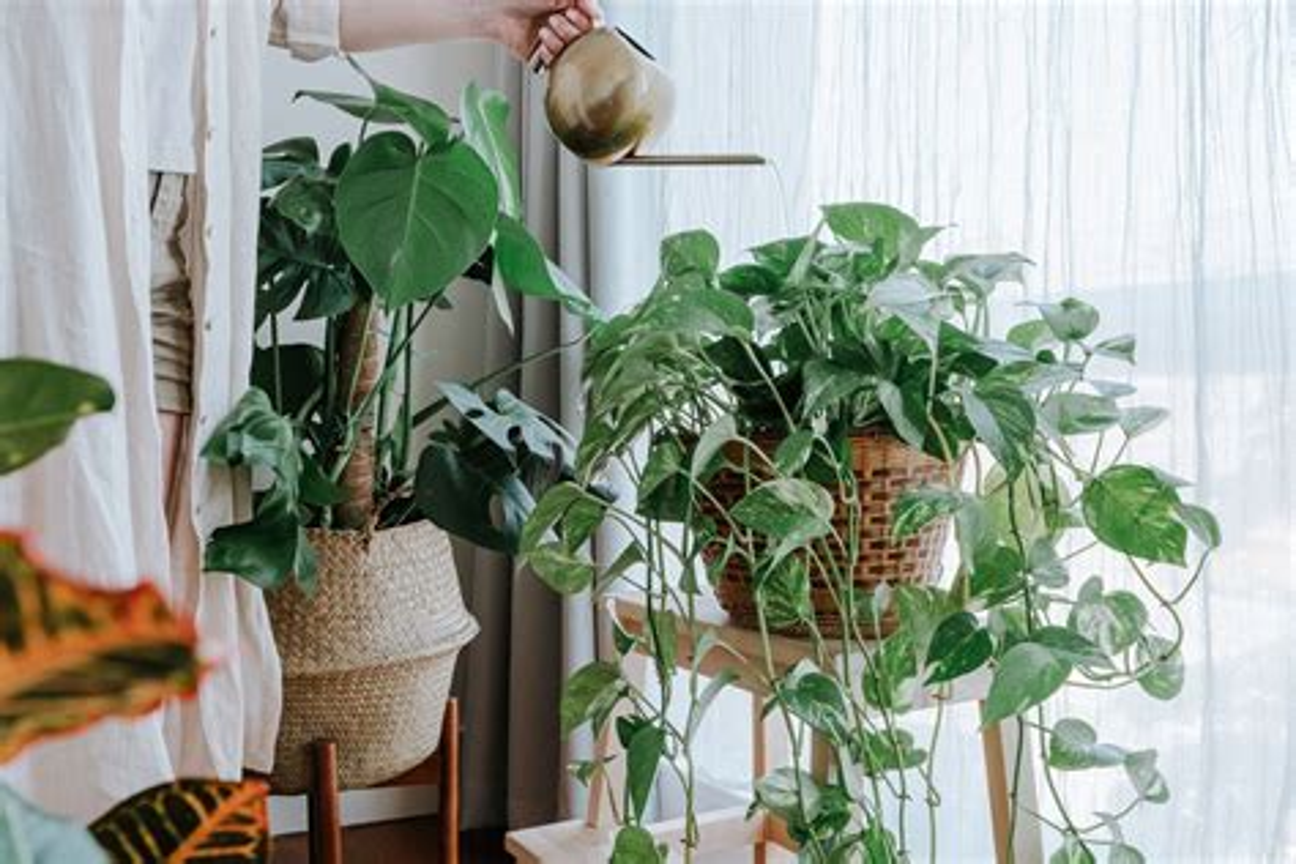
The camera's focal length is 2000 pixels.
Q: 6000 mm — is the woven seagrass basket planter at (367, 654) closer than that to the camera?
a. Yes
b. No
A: a.
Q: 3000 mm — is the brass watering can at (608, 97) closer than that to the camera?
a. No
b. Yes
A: b.
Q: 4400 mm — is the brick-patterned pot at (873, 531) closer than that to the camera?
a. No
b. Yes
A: b.
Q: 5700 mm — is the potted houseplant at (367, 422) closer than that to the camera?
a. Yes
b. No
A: a.
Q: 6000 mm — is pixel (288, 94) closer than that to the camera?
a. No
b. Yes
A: b.
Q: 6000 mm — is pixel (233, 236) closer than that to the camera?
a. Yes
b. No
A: a.
